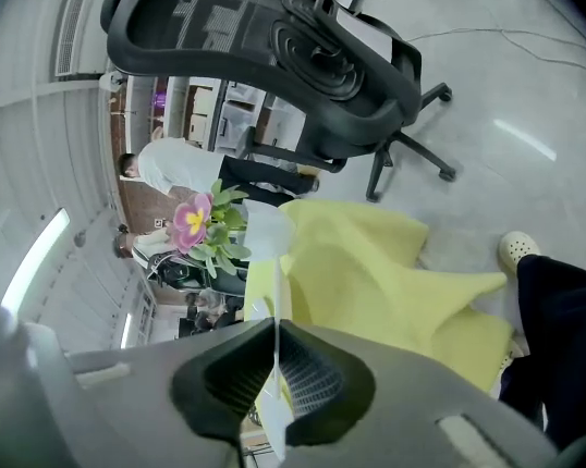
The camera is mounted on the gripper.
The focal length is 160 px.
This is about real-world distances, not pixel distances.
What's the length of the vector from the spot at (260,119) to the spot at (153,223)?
245.9 centimeters

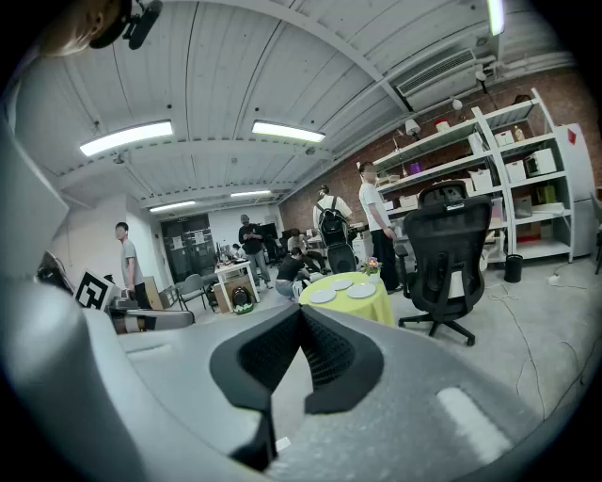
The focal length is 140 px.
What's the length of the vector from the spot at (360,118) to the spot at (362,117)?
4.0 centimeters

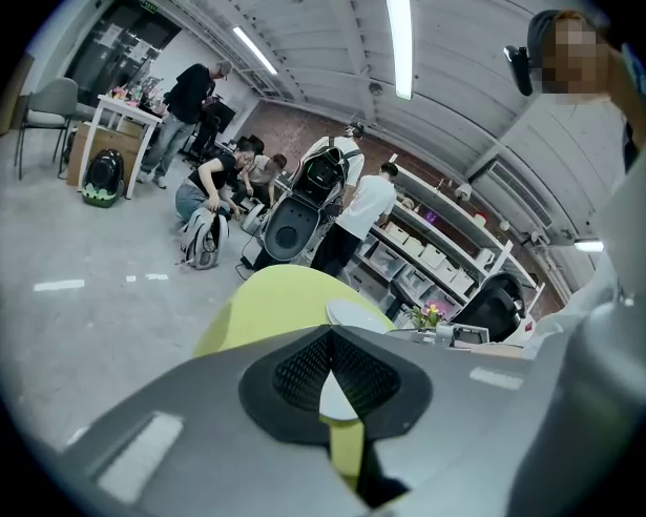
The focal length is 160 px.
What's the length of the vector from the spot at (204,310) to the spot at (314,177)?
109.9 centimeters

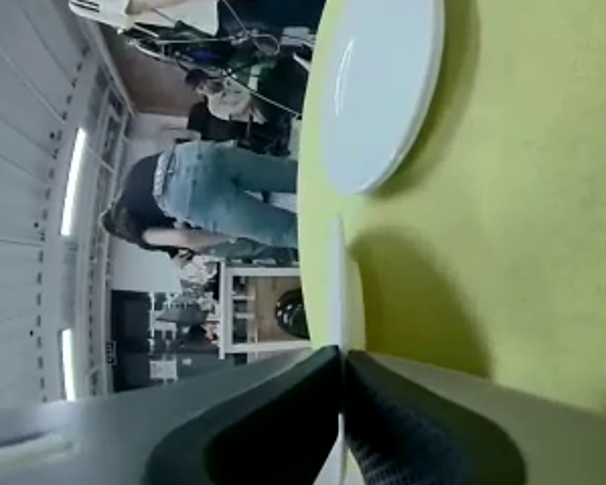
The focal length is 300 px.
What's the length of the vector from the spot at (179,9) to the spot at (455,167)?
106.2 centimeters

